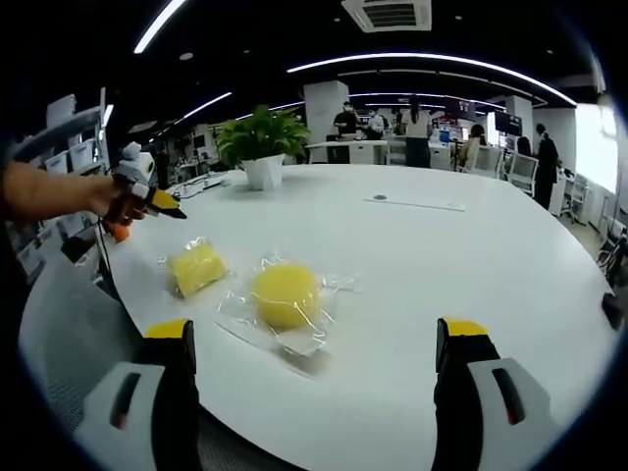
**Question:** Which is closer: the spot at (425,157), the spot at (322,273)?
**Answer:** spot at (322,273)

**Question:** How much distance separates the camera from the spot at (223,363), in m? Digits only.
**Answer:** 0.169

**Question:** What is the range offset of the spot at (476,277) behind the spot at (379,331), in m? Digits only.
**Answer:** 0.038

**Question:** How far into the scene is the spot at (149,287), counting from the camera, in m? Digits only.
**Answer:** 0.287

